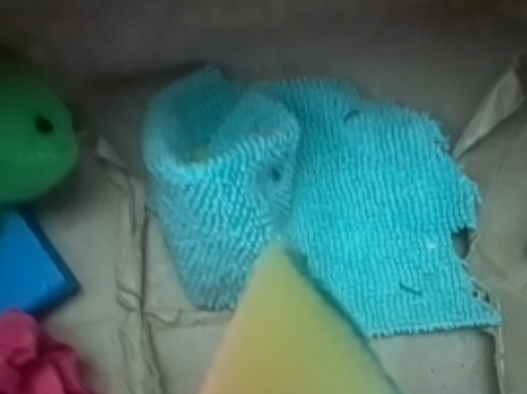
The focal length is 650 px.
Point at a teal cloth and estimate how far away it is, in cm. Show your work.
Location: (314, 167)
Endpoints: (152, 190), (474, 219)
Apparent span = √((474 - 152)² + (219 - 190)²) = 323 px
Physical span ≈ 9.4 cm
Distance from the camera = focal length × physical span / apparent span = 650 × 9.4 / 323 = 18.9 cm
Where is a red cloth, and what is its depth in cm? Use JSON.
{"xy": [8, 393], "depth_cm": 15.8}
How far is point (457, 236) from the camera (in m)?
0.199
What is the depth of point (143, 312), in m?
0.196
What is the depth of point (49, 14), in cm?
16.4
